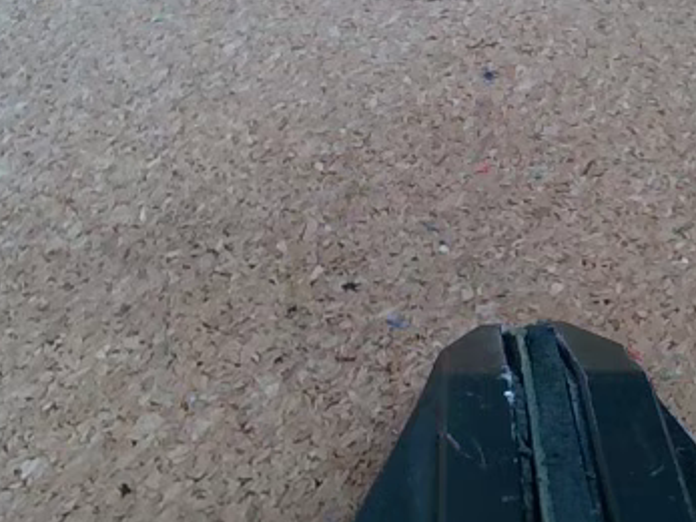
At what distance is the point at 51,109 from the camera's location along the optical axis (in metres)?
0.164

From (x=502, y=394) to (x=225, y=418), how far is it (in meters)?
0.044

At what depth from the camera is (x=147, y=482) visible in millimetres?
104

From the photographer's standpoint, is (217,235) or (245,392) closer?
(245,392)

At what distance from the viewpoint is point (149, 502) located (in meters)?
0.101

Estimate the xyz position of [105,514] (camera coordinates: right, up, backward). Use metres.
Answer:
(-0.030, -0.032, -0.101)

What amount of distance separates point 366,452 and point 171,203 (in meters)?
0.060

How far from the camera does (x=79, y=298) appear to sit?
12.8cm

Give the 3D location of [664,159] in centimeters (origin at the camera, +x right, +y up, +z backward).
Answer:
(5.5, 1.8, -13.2)

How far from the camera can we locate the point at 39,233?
0.456ft

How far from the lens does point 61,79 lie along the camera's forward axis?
6.73 inches

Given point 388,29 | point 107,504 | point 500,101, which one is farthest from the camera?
point 388,29

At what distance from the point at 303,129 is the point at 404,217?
31 millimetres

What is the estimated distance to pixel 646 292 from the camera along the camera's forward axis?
4.45 inches

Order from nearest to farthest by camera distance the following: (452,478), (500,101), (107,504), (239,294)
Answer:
1. (452,478)
2. (107,504)
3. (239,294)
4. (500,101)

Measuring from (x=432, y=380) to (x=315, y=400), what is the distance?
0.026 metres

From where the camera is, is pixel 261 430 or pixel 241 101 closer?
pixel 261 430

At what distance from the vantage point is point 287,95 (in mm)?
157

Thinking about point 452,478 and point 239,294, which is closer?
point 452,478

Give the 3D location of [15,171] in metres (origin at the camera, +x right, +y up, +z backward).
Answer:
(-0.059, 0.016, -0.152)

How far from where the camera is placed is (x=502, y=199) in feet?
0.427

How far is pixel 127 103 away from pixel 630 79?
0.321ft

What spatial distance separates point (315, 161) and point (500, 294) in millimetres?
44
